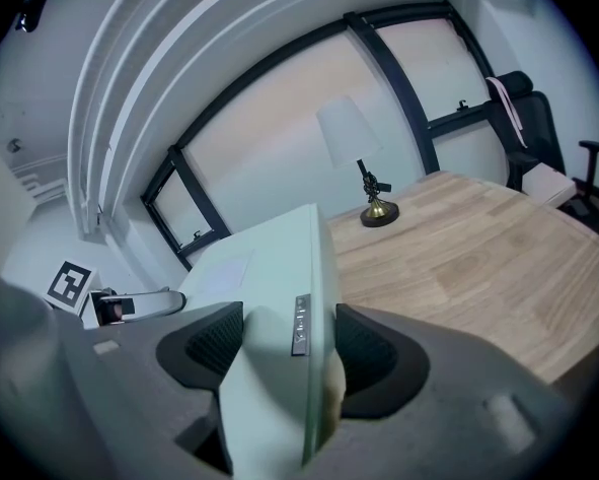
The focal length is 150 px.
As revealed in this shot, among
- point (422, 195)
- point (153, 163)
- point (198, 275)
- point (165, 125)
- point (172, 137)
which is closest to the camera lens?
point (198, 275)

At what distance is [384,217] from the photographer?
0.42 metres

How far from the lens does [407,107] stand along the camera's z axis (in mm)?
579

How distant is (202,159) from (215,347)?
4.581 feet

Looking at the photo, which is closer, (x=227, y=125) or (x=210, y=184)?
(x=227, y=125)

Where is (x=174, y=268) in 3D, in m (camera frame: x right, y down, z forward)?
(-1.525, 0.375, 1.545)

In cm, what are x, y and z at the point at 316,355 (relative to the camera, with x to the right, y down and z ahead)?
(1.0, 6.1, 7.2)

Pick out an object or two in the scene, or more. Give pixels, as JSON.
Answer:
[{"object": "folder", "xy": [282, 309]}]

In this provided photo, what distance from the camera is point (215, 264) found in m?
0.15

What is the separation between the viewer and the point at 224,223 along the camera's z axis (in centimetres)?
125.9

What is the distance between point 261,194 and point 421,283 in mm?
1050

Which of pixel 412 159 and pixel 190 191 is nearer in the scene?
pixel 412 159

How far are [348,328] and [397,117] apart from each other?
1109 millimetres

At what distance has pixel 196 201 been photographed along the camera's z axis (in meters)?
1.13

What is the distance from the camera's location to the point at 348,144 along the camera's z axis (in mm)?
327

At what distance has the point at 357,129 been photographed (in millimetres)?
308

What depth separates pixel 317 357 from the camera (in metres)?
0.07

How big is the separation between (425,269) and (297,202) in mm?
898
